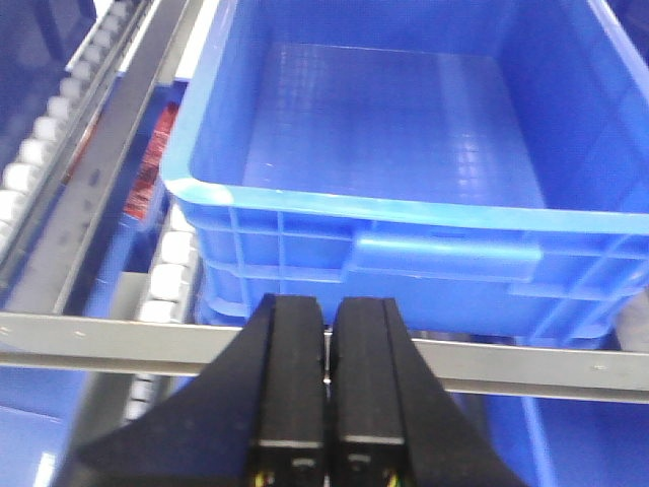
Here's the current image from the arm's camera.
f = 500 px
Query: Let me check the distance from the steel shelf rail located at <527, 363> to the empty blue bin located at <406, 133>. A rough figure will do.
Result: Roughly 26 cm in a straight line.
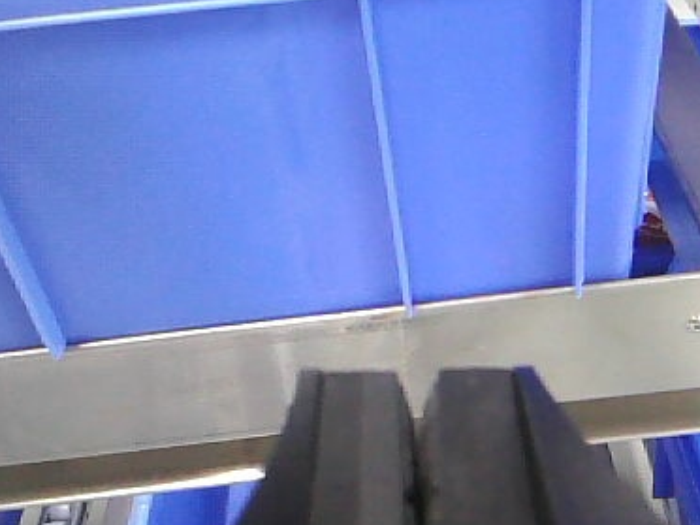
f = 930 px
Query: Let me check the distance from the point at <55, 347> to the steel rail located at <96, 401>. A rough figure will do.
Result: Roughly 3 cm in a straight line.
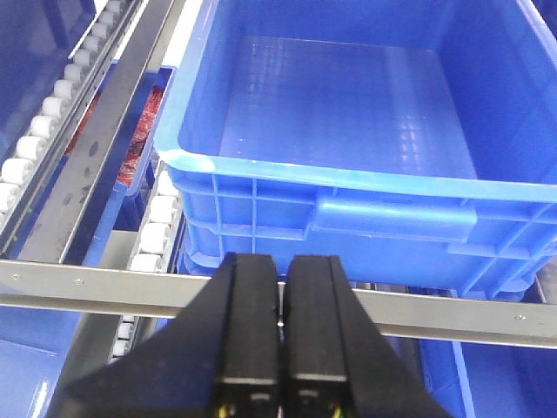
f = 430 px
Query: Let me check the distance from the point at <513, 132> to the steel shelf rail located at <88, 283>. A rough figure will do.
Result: Roughly 42 cm in a straight line.
